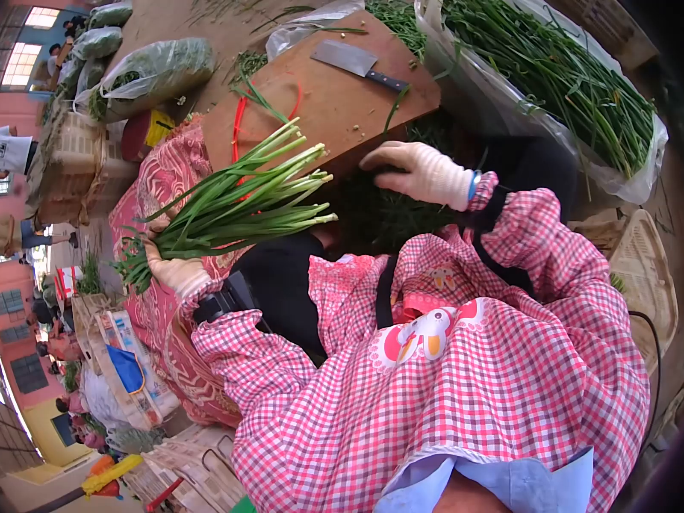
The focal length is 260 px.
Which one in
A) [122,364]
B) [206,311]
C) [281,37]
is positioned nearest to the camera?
[206,311]

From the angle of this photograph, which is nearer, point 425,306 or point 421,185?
point 421,185

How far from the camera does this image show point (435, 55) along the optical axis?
44.2cm

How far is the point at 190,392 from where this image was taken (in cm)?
59.9

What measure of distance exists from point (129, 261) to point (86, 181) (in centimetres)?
121.8

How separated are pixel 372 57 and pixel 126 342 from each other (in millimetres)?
1593

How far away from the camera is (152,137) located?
0.99m

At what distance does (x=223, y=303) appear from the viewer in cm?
36.0

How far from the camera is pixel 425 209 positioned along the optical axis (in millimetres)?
655

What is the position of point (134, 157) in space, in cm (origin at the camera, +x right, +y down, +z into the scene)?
(-107.3, -53.4, 98.2)

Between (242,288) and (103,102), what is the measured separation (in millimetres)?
1351

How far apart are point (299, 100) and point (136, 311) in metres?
1.22

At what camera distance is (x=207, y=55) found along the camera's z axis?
86.9 centimetres

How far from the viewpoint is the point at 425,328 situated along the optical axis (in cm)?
30.0

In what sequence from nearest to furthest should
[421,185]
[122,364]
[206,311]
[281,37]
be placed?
[421,185], [206,311], [281,37], [122,364]

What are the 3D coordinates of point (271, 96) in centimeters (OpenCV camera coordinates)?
(-17.4, -41.9, 57.1)

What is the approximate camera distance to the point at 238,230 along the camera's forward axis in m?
0.37

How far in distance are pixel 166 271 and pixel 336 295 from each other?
296 millimetres

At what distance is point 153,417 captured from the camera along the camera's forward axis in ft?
2.85

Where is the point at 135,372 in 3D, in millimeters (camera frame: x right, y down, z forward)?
(-1018, 588, 915)

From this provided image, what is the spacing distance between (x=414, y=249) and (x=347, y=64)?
1.480 ft

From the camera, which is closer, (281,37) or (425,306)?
(425,306)

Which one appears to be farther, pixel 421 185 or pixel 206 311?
pixel 206 311
